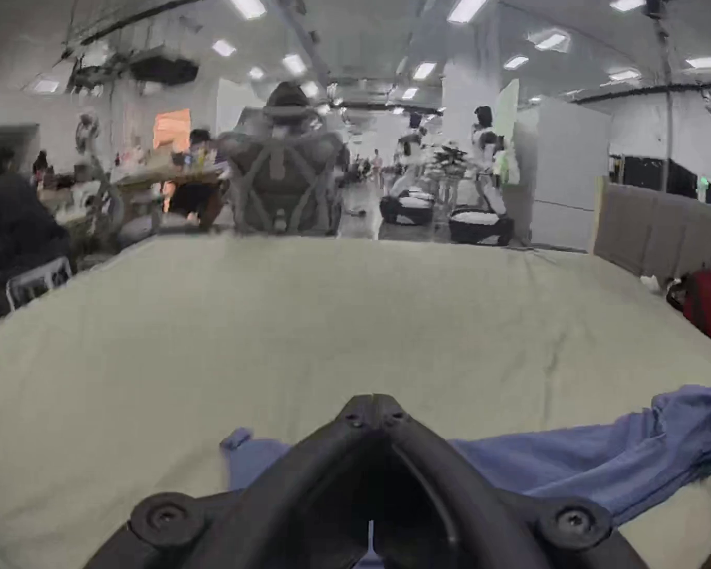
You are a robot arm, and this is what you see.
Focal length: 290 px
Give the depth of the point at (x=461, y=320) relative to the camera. Estimated at 53.3 centimetres.
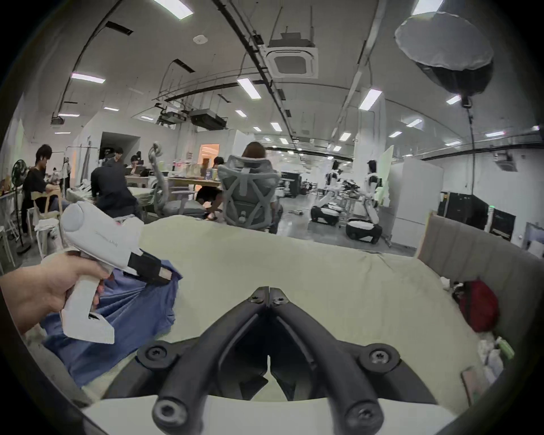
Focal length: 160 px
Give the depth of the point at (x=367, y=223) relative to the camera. Estimated at 266.3 centimetres.
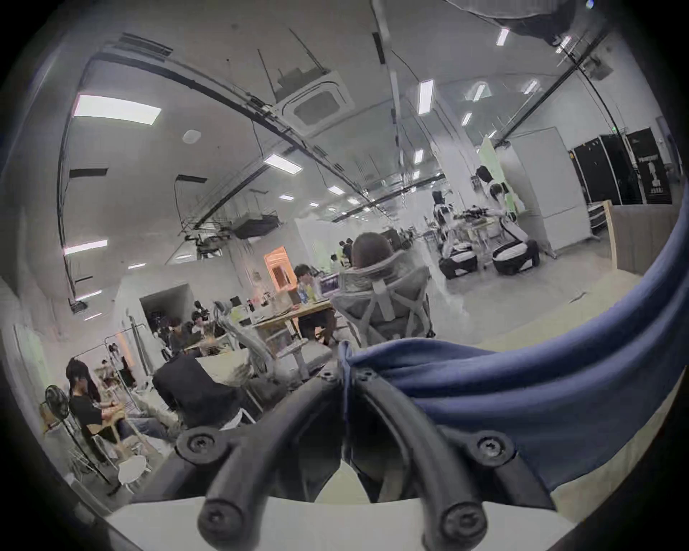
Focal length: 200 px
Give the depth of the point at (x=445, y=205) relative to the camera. Estimated at 314.0 centimetres.
